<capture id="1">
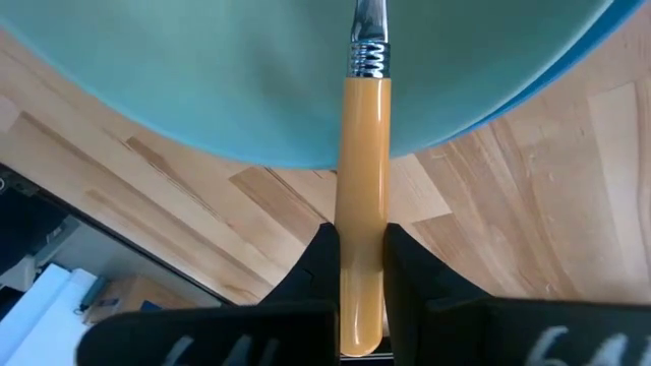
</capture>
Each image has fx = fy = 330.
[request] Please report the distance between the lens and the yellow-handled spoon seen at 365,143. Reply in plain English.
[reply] Judging by eye, the yellow-handled spoon seen at 365,143 is 9.3cm from the camera.
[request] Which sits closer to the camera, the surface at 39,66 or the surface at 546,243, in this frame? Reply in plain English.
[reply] Of the surface at 39,66 and the surface at 546,243, the camera is closer to the surface at 39,66.
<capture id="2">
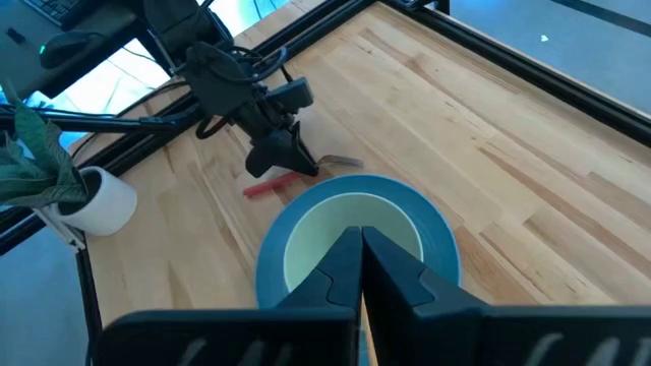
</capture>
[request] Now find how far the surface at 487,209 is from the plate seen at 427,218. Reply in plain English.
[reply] A string stretched from the plate seen at 427,218 to the surface at 487,209 would measure 8.4cm.
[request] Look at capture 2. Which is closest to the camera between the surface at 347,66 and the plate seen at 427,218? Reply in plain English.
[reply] Comparing the surface at 347,66 and the plate seen at 427,218, the smaller distance from the camera belongs to the plate seen at 427,218.
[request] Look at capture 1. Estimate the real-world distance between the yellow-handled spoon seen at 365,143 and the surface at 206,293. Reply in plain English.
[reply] The straight-line distance between the yellow-handled spoon seen at 365,143 and the surface at 206,293 is 39.2cm.
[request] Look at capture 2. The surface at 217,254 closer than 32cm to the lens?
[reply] No.
